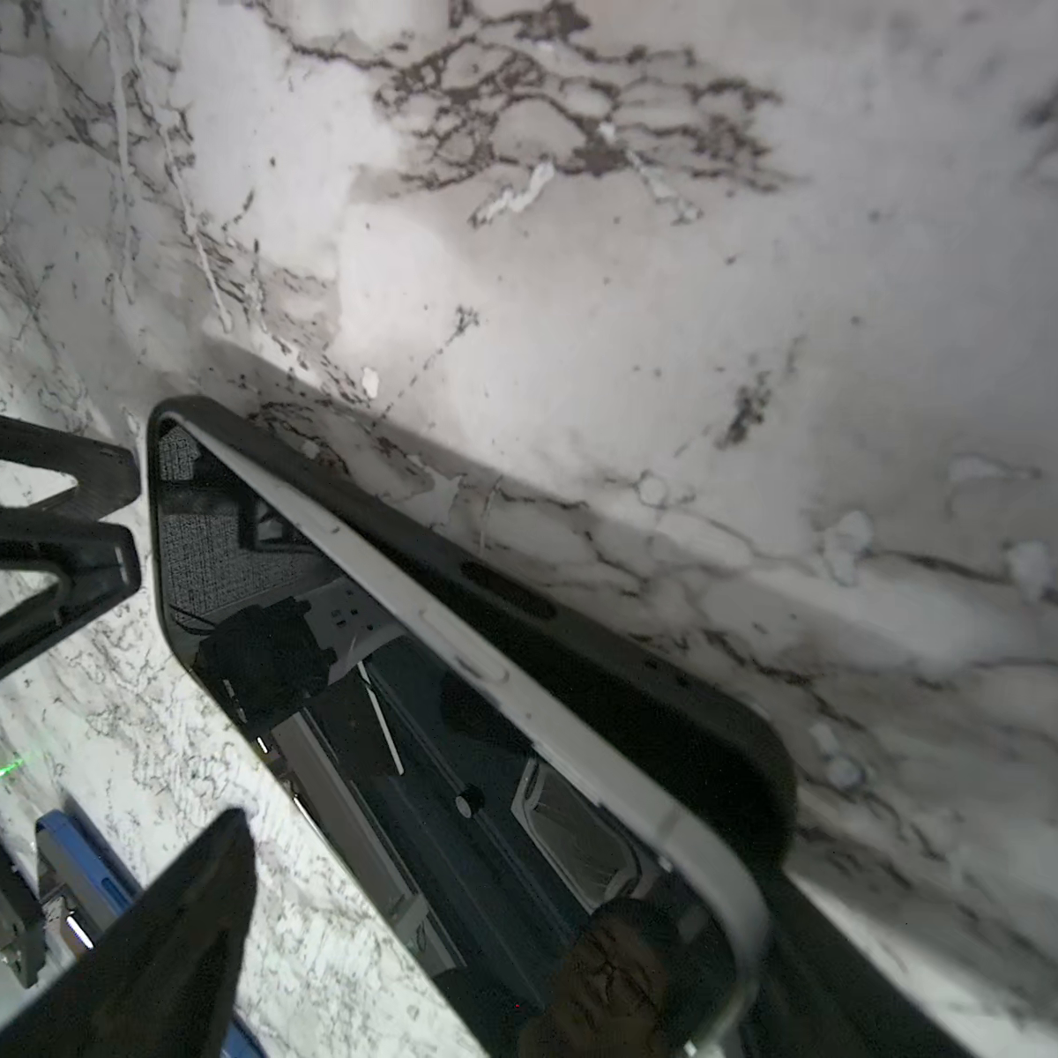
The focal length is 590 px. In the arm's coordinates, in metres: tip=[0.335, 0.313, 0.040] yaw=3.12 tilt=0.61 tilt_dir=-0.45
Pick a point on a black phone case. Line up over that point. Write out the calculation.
Black phone case: pixel (578, 631)
Spot straight below the gripper: (498, 811)
Gap right in the image ≈ 0.010 m
Gap up in the image ≈ 0.031 m
Image right, in the arm's axes = (cos(yaw), sin(yaw)) = (cos(3.12), sin(3.12)) = (-1.000, 0.022)
Image up, in the arm's axes = (-sin(yaw), cos(yaw)) = (-0.022, -1.000)
Move = gap right × image right + gap up × image up = 0.010 × (-1.000, 0.022) + 0.031 × (-0.022, -1.000) = (-0.011, -0.031) m
New position = tip + move = (0.335, 0.313) + (-0.011, -0.031) = (0.324, 0.282) m
Length of the move = √((-0.011)² + (-0.031)²) = 0.033 m
Lined up before moving (within 0.02 m)? 0.033 ≥ 0.02, so no
